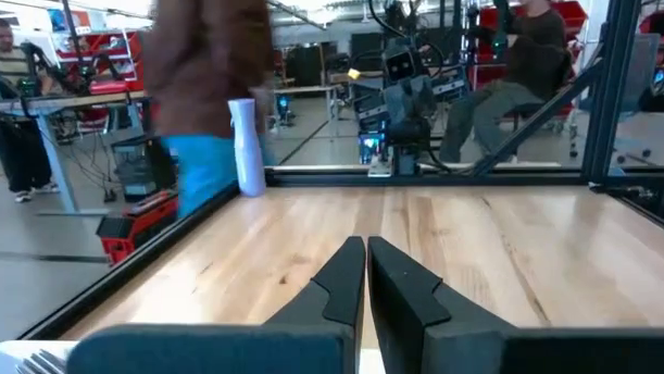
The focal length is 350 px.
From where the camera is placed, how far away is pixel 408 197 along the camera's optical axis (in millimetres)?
691

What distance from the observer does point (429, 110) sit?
562 mm

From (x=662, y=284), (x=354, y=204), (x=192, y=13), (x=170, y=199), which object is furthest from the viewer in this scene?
(x=170, y=199)

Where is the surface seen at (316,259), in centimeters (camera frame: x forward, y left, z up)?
(48.9, 2.1, -10.0)

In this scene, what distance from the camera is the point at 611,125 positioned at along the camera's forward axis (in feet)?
2.106

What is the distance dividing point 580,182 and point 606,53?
0.240 metres

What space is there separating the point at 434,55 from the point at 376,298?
2.055 ft

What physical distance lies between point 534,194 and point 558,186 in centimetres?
8.1

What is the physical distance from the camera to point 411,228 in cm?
55.7

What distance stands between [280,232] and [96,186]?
3.792 meters

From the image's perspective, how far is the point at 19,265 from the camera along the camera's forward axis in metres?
2.240

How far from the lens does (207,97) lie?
851mm

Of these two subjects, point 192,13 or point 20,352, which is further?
point 192,13

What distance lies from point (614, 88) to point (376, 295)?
2.490 ft

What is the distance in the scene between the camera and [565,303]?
363 mm

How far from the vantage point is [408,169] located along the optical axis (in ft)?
2.461

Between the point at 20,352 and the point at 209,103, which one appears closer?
the point at 20,352

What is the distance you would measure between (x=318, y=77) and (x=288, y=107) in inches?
21.64

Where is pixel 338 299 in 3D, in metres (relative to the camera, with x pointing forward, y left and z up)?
(0.065, -0.001, -0.021)

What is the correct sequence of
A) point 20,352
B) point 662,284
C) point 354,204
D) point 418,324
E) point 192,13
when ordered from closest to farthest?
point 418,324
point 20,352
point 662,284
point 354,204
point 192,13

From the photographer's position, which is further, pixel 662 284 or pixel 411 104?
pixel 411 104

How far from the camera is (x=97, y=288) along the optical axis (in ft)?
1.396

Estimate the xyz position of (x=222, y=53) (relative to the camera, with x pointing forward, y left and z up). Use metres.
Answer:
(0.820, 0.254, 0.309)
